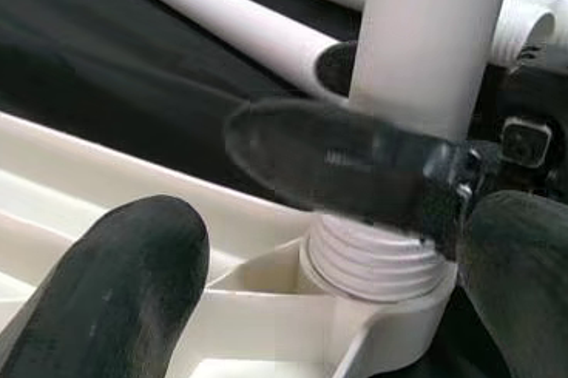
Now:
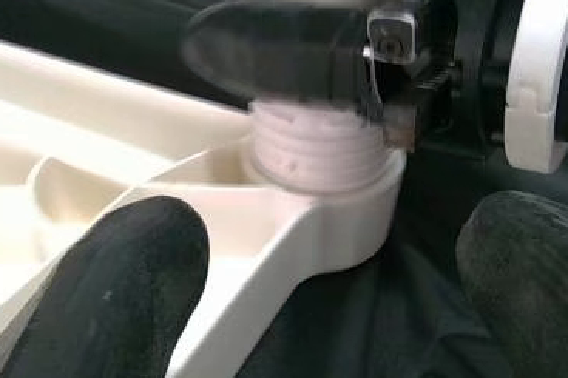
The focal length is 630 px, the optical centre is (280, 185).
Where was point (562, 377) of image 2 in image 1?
on the gripper
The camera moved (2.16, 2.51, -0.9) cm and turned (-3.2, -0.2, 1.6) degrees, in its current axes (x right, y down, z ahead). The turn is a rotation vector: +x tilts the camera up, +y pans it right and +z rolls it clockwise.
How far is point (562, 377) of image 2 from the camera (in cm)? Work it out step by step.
Match in image 1: it moves with the camera, so can't triangulate
Estimated depth ~ 7.2 cm
